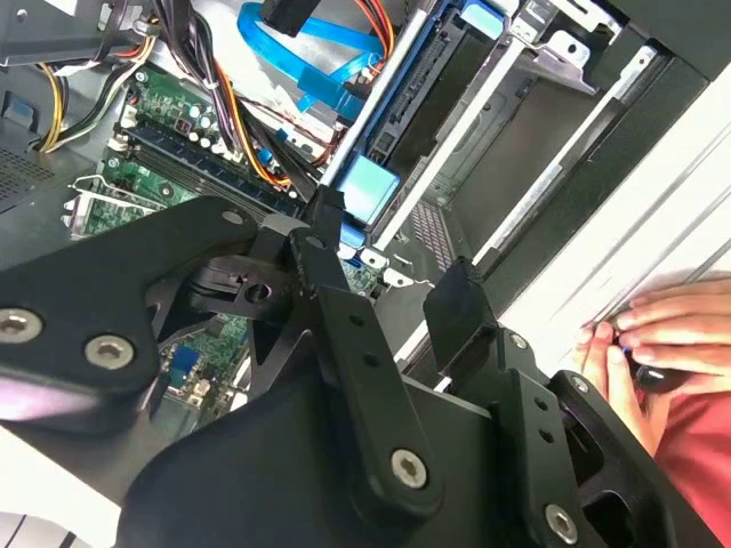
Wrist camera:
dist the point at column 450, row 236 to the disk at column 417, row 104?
12.9 centimetres
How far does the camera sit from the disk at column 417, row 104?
19.3 centimetres
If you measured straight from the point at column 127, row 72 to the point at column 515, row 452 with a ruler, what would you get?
34.5 centimetres
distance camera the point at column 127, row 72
31.1 centimetres
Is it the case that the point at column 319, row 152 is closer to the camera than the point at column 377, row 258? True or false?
false
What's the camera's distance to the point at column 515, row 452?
7.7 centimetres
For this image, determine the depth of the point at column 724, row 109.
33.3 centimetres
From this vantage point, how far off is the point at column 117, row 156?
35.0 centimetres
